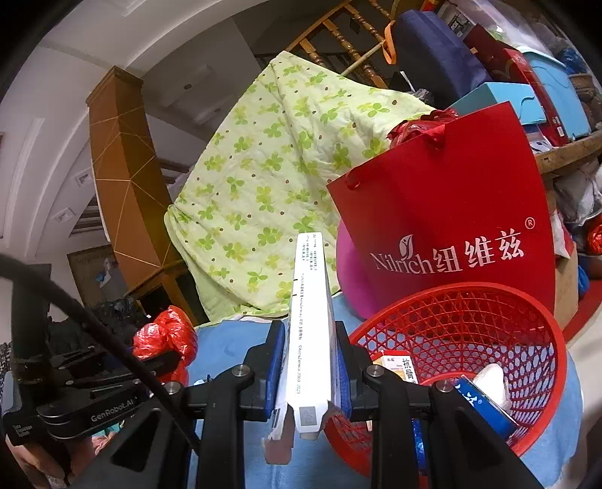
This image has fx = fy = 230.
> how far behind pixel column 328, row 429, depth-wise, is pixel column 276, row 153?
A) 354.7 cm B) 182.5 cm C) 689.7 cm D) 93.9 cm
D
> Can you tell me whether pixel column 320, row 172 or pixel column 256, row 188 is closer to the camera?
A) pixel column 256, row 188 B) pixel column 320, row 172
B
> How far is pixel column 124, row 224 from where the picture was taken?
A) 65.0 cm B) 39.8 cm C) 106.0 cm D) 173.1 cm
C
